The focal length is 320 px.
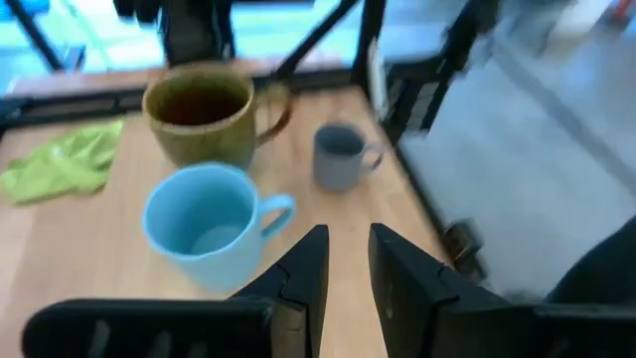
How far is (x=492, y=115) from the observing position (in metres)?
1.903

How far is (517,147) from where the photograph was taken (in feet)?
5.744

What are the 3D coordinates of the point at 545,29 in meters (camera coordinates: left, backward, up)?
(-1.793, -2.543, 1.223)

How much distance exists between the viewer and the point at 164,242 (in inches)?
10.00

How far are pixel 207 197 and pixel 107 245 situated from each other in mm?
134

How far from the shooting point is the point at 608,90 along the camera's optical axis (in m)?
2.117

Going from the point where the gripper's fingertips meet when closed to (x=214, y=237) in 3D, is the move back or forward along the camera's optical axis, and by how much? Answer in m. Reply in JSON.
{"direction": "forward", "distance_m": 0.209}

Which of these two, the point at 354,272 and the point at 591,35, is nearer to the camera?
the point at 354,272

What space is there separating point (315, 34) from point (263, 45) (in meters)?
1.671

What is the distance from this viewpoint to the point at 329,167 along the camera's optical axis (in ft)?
1.684

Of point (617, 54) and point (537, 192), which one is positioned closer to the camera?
point (537, 192)

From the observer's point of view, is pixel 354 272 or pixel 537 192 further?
pixel 537 192

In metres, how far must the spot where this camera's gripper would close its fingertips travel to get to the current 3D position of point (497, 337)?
0.069

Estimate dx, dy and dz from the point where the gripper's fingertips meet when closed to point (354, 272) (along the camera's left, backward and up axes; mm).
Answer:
(-40, -368, -115)

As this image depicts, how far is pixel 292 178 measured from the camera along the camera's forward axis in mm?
578

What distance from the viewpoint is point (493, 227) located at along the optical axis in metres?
1.433

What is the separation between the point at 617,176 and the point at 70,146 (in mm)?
2263

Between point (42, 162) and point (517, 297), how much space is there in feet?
4.926

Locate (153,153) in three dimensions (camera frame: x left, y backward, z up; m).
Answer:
(0.212, -0.407, 0.037)

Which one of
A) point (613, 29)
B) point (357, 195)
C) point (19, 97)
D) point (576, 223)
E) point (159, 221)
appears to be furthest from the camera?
point (613, 29)

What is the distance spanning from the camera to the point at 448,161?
166.1cm

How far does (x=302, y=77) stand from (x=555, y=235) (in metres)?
1.367

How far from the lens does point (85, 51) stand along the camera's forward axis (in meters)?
2.231

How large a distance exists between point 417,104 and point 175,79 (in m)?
0.637

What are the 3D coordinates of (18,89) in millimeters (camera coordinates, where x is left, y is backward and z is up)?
(637, -671, 196)

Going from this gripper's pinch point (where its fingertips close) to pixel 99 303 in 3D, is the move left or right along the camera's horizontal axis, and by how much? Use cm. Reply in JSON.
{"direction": "left", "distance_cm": 3.4}

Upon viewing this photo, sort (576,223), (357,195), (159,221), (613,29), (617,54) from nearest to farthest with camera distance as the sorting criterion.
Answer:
(159,221)
(357,195)
(576,223)
(617,54)
(613,29)
